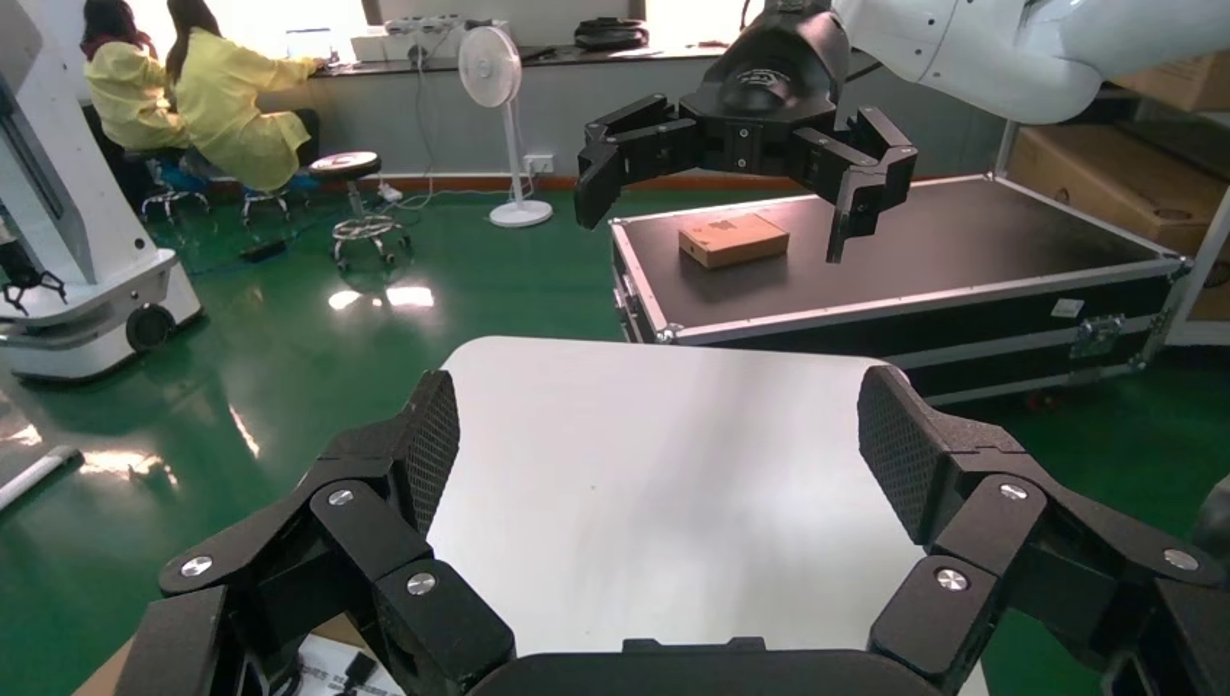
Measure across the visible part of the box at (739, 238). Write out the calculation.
Physical span: about 27.1 cm
Endpoints: (683, 250), (783, 230)
Apparent span = sqrt((783 - 683)^2 + (250 - 230)^2) = 102 px
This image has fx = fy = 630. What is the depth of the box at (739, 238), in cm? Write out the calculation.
Depth = focal length * physical span / apparent span = 630 * 27.1 / 102 = 167.4 cm
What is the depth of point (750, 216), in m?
1.754
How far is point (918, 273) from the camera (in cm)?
154.0
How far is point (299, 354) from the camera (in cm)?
233.8
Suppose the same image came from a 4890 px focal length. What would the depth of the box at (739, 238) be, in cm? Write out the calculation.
Depth = focal length * physical span / apparent span = 4890 * 27.1 / 102 = 1299.2 cm
